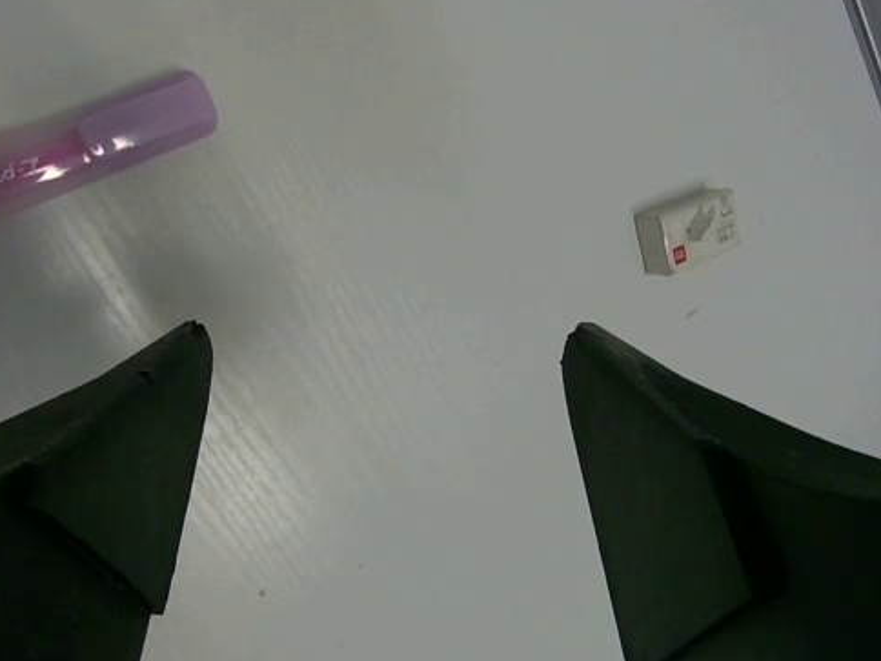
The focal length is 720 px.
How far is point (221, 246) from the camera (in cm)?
25.6
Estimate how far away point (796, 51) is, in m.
0.416
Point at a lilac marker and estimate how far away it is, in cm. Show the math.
Pixel: (26, 166)
Edges: (2, 133), (27, 206)
Size in pixels = √((27 - 2)² + (206 - 133)²) = 77 px
Actual size ≈ 2.4 cm
Depth = focal length · actual size / size in pixels = 720 · 2.4 / 77 = 22.4 cm
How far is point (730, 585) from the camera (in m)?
0.077
